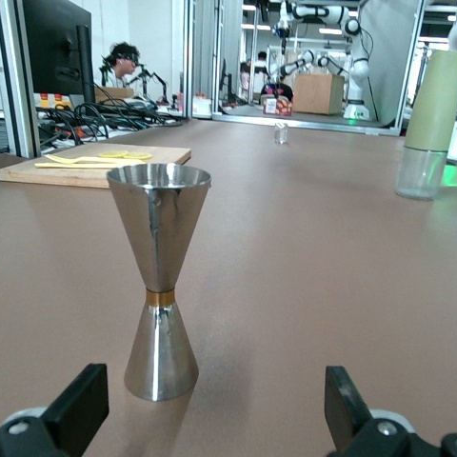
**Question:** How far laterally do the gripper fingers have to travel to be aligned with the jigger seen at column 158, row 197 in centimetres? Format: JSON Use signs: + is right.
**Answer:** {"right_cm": -2.2}

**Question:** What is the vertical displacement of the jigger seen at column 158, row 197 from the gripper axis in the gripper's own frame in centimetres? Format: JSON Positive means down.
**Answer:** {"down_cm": -7.7}

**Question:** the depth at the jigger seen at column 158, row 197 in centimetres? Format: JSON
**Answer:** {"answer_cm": 14.5}

